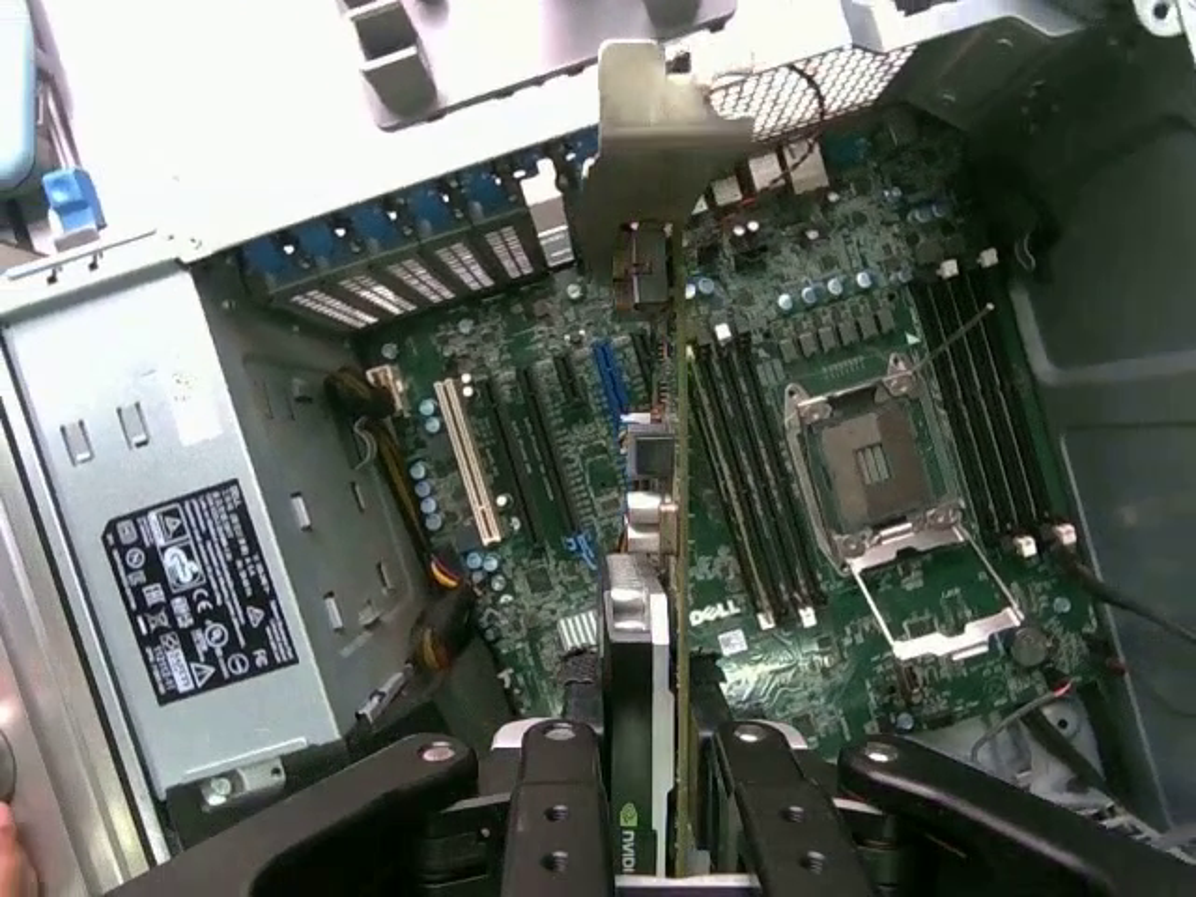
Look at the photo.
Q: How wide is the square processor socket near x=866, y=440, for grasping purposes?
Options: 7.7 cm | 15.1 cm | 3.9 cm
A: 7.7 cm
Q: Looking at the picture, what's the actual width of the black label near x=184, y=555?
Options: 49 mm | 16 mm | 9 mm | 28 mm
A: 49 mm
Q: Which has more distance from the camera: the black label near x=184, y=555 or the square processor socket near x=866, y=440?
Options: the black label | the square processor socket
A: the square processor socket
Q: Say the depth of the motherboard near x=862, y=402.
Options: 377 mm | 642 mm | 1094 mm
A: 377 mm
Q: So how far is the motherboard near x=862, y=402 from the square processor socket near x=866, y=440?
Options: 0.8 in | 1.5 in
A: 0.8 in
